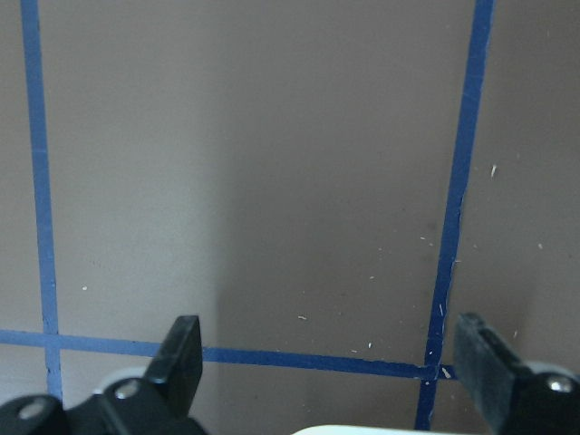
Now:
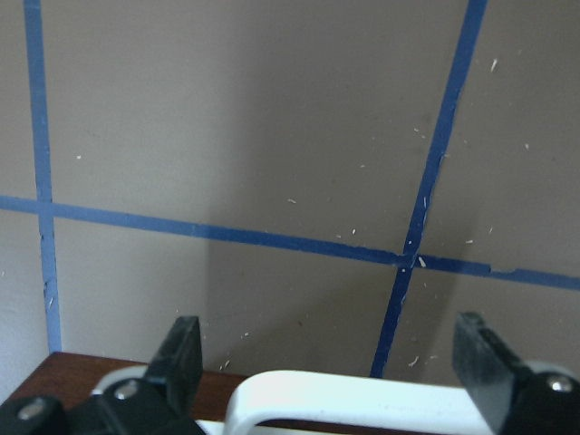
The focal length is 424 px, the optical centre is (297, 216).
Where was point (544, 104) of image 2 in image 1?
[551, 203]
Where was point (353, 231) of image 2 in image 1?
[369, 345]
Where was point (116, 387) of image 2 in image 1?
on the gripper
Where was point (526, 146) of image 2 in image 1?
[540, 245]
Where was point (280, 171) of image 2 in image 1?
[287, 289]
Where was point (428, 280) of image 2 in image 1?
[455, 392]
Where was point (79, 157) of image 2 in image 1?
[84, 288]
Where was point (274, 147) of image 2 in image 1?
[279, 265]
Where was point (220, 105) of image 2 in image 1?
[223, 228]
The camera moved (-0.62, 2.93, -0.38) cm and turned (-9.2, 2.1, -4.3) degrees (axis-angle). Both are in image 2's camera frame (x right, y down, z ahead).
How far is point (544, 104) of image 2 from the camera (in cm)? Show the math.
In image 1: (551, 203)
Lens distortion: small
Corrected for the turn = (551, 203) rotated by (9.2, -2.1, 4.3) degrees = (537, 154)
Disparity in y = 154 - 104 = 50 px
Pixels from centre = 154 - 216 = -62 px
Depth = (focal length * move down - pixels from centre * move ahead) / disparity = (424 * 2.93 - (-62) * (-0.38)) / 50 = (1242.32 - 23.56) / 50 = 1218.76 / 50 = 24.4 cm
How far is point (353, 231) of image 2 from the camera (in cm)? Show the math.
In image 1: (369, 345)
Lens distortion: small
Corrected for the turn = (369, 345) rotated by (9.2, -2.1, 4.3) degrees = (344, 277)
Disparity in y = 277 - 231 = 46 px
Pixels from centre = 277 - 216 = 61 px
Depth = (focal length * move down - pixels from centre * move ahead) / disparity = (424 * 2.93 - 61 * (-0.38)) / 46 = (1242.32 - (-23.18)) / 46 = 1265.5 / 46 = 27.5 cm
